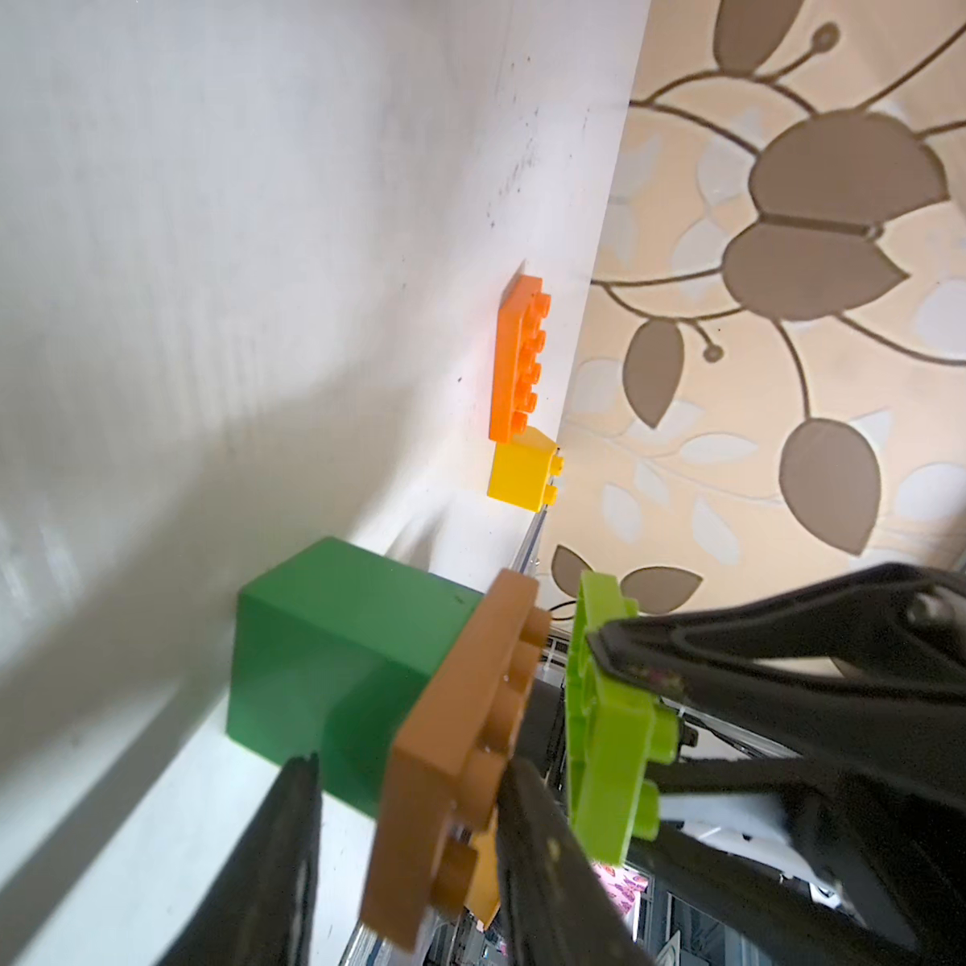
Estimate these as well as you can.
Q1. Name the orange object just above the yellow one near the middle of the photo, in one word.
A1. Brick

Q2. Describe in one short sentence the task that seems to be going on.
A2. The gripper seems to be stacking toy bricks.

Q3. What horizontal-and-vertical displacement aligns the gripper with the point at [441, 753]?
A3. 0.4 centimetres right / 2.6 centimetres up.

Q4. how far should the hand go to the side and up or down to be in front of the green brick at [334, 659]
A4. 1.3 centimetres left / 2.0 centimetres up.

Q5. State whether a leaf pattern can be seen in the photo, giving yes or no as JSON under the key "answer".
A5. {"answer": "yes"}

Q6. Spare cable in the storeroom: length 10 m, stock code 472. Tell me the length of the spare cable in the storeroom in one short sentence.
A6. The spare cable is 10 m long.

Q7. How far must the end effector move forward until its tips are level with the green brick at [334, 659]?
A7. 0.8 centimetres.

